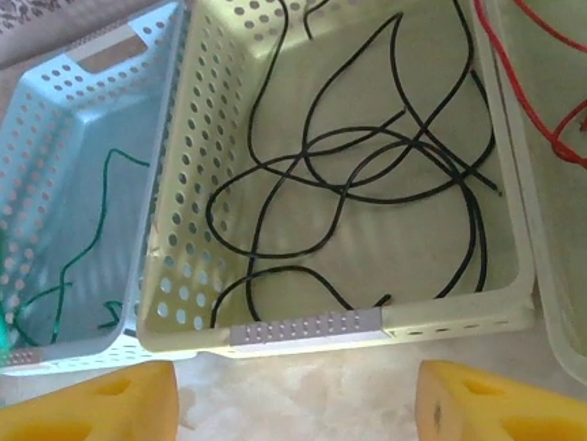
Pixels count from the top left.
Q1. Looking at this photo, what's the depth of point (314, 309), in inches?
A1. About 13.6 in.

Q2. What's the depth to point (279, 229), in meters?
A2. About 0.384 m.

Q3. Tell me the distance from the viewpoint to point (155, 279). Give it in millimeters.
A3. About 316 mm.

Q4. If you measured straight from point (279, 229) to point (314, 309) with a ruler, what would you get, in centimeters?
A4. About 6.8 cm.

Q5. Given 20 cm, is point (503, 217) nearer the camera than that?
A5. Nope.

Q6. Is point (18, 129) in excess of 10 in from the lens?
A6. Yep.

